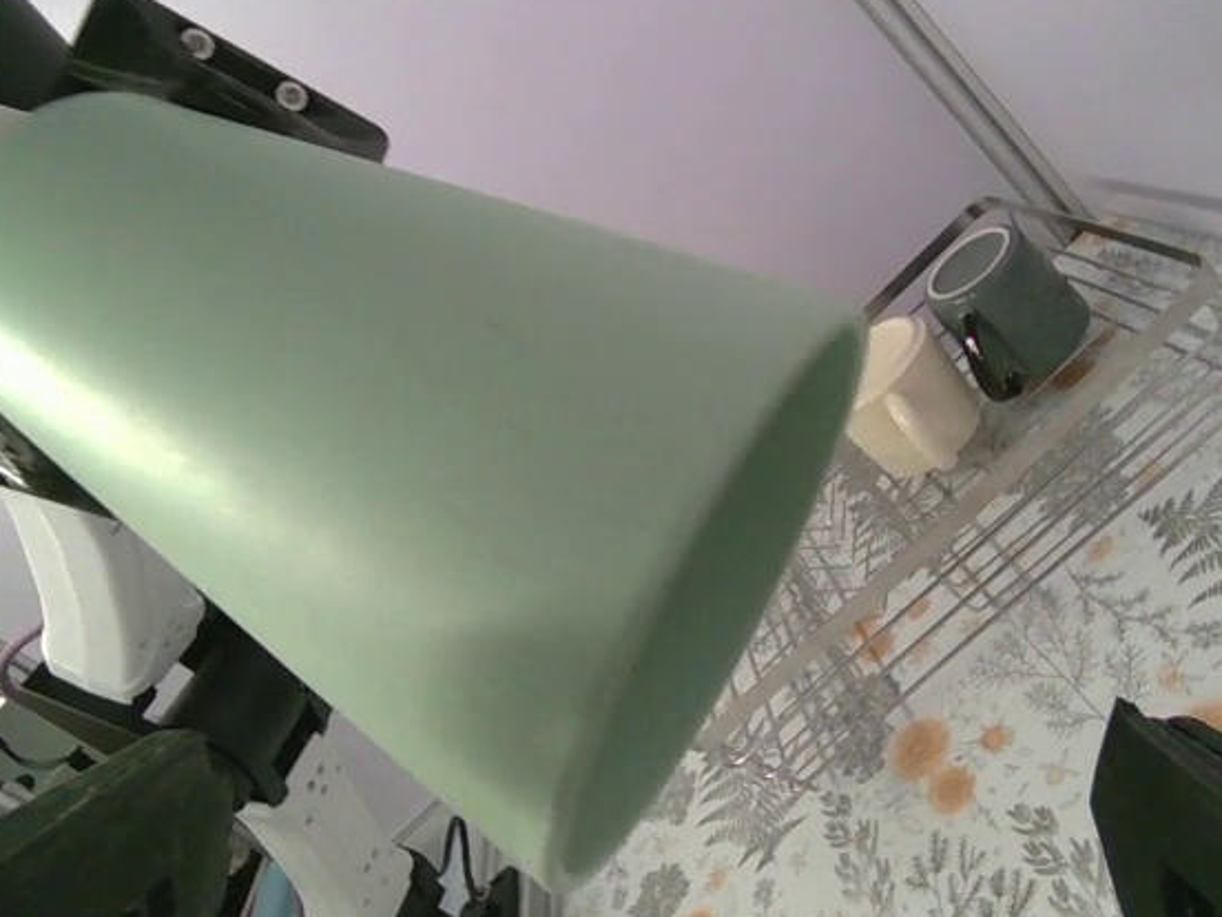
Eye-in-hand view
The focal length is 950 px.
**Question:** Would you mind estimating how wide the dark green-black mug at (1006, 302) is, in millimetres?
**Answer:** About 85 mm.

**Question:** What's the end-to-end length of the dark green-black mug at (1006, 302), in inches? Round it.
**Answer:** About 5 in.

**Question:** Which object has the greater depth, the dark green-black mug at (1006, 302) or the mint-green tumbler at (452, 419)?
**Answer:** The dark green-black mug.

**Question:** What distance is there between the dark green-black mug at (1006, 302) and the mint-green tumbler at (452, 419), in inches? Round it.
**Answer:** About 25 in.

